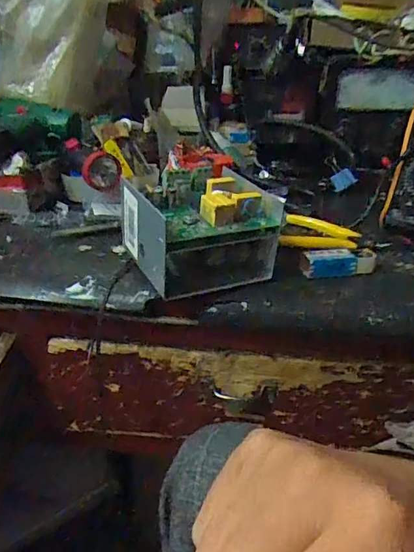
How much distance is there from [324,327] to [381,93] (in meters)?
0.544

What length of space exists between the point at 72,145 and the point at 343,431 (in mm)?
481

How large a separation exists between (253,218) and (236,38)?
0.615m

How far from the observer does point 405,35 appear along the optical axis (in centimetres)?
72.8

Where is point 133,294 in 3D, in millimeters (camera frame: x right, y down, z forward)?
(-66, 17, 433)

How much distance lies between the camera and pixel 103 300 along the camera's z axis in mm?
432

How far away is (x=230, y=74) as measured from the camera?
0.893 meters

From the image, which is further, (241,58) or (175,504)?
(241,58)

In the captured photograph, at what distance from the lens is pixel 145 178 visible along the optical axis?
26.44 inches

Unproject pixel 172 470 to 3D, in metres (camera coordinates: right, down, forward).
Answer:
(-0.032, 0.180, 0.444)

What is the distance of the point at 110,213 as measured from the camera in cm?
59.2

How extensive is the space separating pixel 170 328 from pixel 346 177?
0.410 metres

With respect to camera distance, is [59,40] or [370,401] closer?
[370,401]

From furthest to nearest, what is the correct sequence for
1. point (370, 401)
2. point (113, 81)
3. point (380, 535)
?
point (113, 81) → point (370, 401) → point (380, 535)

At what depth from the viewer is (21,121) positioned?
25.91 inches

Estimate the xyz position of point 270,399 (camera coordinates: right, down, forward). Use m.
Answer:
(0.063, 0.123, 0.479)

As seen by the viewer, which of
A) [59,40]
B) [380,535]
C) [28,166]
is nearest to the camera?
[380,535]

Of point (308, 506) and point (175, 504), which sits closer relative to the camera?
point (308, 506)

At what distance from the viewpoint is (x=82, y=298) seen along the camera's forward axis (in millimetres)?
434

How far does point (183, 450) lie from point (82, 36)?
63.9cm

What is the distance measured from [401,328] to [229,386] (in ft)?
0.556

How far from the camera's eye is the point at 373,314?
0.417 meters

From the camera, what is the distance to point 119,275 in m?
0.453
